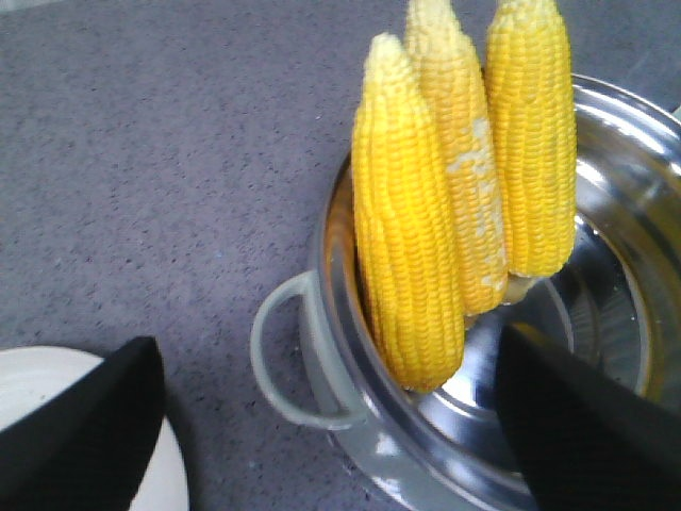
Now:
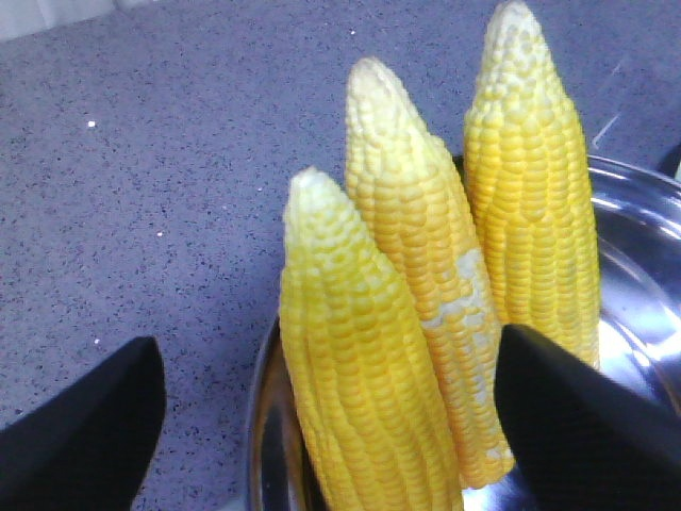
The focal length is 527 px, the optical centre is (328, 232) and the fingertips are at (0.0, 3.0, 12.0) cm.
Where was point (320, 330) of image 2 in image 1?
[380, 139]
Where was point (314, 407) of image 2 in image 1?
[369, 199]
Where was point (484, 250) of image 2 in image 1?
[493, 128]
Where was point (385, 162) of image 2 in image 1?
[431, 45]
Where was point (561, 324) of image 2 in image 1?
[544, 188]
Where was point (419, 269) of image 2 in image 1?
[445, 125]
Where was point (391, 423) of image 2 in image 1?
[418, 209]
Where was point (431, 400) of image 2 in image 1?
[445, 205]
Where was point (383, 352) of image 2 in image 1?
[418, 157]
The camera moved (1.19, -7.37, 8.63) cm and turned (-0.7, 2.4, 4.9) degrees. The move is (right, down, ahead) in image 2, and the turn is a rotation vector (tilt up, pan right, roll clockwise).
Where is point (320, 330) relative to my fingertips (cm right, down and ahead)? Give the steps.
Same point in image 1: (380, 139)
Lens distortion: small
With the camera's turn undone = (380, 139) rotated by (0.7, -2.4, -4.9) degrees = (350, 129)
Shift in y = 129 − 330 = -201 px
Pixels from centre = 129 − 232 = -103 px
Depth = (focal length × move down − pixels from centre × move ahead) ÷ shift = (527 × (-7.37) − (-103) × 8.63) ÷ (-201) = (-3883.99 − (-888.89)) ÷ (-201) = -2995.1 ÷ (-201) = 14.9 cm
Right of the camera = (x − centre x) × depth ÷ focal length = (320 − 328) × 14.9 ÷ 527 = -0.2 cm
Down from the camera = (y − centre y) × depth ÷ focal length = (330 − 232) × 14.9 ÷ 527 = 2.8 cm
Offset = (right, down, depth) − fingertips = (-0.2, 2.8, 14.9) − (0.0, 3.0, 12.0) = (-0.2, -0.2, 2.9) cm
Is that point where the fingertips would close? no
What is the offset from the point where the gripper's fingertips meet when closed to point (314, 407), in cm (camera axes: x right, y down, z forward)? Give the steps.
Same point in image 1: (369, 199)
Lens distortion: small
With the camera's turn undone = (369, 199) rotated by (0.7, -2.4, -4.9) degrees = (344, 190)
Shift in y = 190 − 407 = -217 px
Pixels from centre = 190 − 232 = -42 px
Depth = (focal length × move down − pixels from centre × move ahead) ÷ shift = (527 × (-7.37) − (-42) × 8.63) ÷ (-217) = (-3883.99 − (-362.46)) ÷ (-217) = -3521.53 ÷ (-217) = 16.2 cm
Right of the camera = (x − centre x) × depth ÷ focal length = (314 − 328) × 16.2 ÷ 527 = -0.4 cm
Down from the camera = (y − centre y) × depth ÷ focal length = (407 − 232) × 16.2 ÷ 527 = 5.4 cm
Offset = (right, down, depth) − fingertips = (-0.4, 5.4, 16.2) − (0.0, 3.0, 12.0) = (-0.4, 2.4, 4.2) cm
Is that point where the fingertips would close? no
